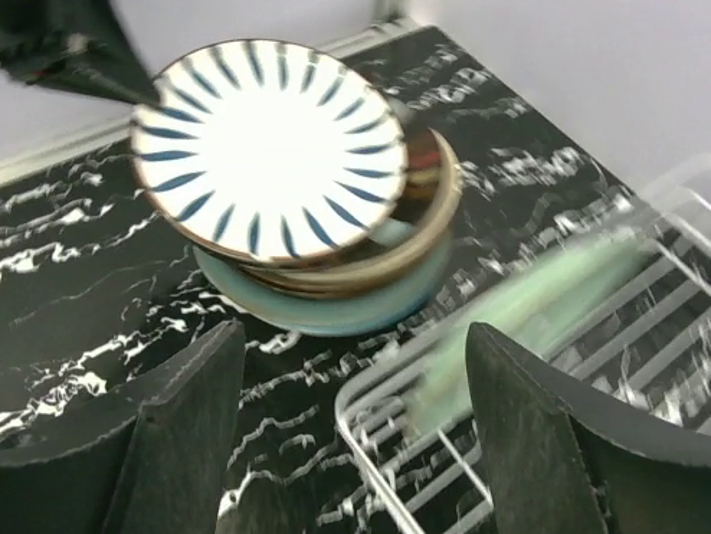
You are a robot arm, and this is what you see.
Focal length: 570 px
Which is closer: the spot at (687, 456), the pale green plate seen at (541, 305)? spot at (687, 456)
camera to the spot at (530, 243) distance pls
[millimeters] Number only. 552
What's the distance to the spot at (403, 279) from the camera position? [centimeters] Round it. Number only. 44
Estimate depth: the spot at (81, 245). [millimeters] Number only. 511
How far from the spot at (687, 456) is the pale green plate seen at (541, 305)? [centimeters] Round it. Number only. 23
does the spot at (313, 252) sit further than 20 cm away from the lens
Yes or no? Yes
